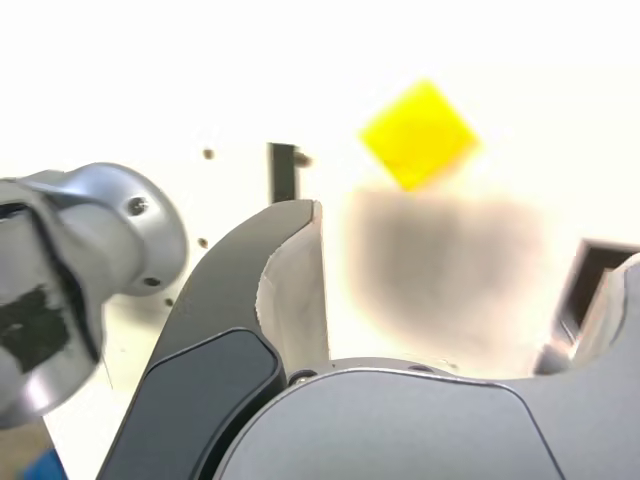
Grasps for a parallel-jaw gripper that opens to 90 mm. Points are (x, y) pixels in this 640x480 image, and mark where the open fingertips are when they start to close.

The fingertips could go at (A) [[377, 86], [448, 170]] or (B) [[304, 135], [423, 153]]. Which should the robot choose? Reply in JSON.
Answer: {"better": "A", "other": "finger_hits_object"}

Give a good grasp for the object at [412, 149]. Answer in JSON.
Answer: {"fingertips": [[370, 164], [468, 85]]}

